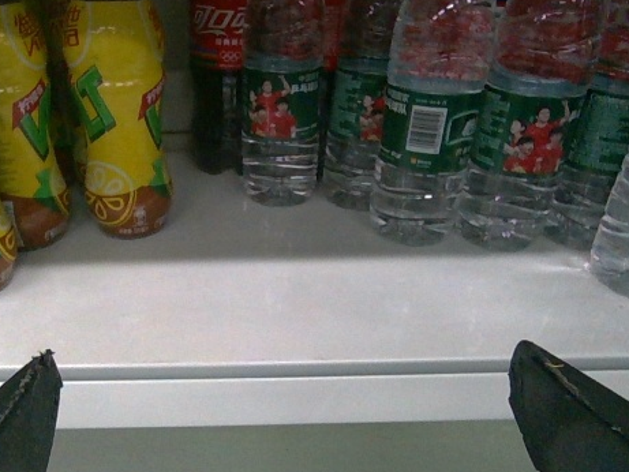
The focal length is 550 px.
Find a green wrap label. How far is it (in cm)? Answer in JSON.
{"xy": [427, 126], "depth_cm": 36.6}
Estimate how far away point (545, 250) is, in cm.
41.0
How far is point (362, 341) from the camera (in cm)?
32.4
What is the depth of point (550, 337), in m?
0.33
